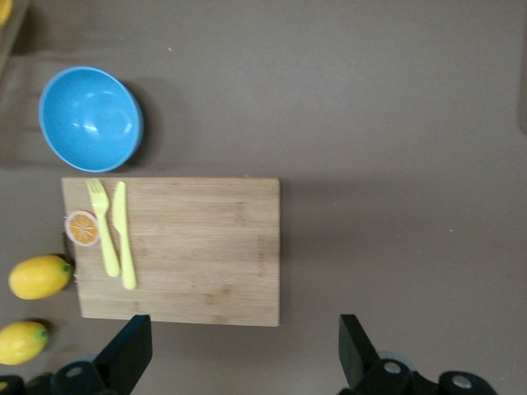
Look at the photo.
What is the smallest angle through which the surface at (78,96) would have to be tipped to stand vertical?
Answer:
46°
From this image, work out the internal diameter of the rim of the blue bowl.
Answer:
5.0in
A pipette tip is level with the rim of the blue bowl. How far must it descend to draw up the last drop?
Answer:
1.7in
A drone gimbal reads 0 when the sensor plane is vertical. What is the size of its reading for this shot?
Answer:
78°
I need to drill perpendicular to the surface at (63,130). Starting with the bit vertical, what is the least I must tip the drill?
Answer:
52°
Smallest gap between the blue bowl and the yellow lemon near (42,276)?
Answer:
6.2in
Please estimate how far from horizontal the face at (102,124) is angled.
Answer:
5°
